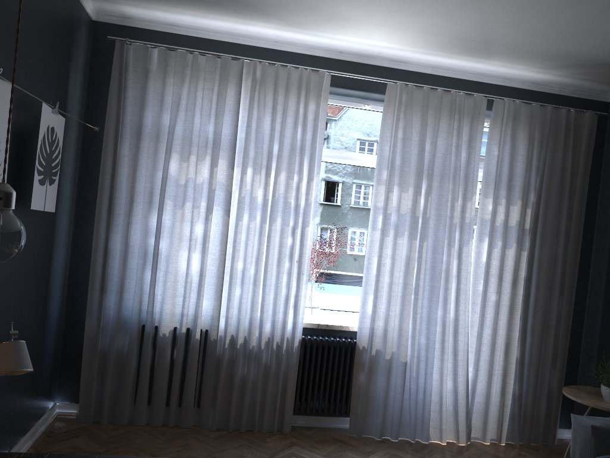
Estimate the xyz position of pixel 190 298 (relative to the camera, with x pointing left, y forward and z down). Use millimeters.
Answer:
(857, 3969, 458)

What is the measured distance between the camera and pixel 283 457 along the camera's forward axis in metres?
3.63

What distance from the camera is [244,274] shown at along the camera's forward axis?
12.9 feet

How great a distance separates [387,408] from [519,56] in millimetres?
2852

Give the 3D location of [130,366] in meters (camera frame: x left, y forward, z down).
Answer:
(1.27, 3.86, 0.94)

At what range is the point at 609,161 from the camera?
4.51 m

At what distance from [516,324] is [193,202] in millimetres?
2737

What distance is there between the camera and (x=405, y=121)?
410 cm

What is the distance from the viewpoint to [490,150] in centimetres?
425

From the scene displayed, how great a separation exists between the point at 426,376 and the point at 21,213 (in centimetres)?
307

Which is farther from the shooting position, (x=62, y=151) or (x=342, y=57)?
(x=342, y=57)

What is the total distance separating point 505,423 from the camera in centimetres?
429

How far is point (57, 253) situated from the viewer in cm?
366

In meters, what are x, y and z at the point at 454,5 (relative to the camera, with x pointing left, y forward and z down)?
(-0.90, 3.17, -1.39)

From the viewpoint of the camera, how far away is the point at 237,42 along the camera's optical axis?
13.4ft

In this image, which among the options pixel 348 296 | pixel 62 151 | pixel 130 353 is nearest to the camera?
pixel 62 151

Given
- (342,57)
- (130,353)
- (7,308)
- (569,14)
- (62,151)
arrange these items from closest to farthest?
(7,308) → (569,14) → (62,151) → (130,353) → (342,57)

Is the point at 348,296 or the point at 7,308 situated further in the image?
the point at 348,296

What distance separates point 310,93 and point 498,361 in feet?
8.56

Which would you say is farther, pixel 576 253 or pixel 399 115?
pixel 576 253

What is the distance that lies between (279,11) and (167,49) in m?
0.90

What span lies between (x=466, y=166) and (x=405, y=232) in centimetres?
73

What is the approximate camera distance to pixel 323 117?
4036mm
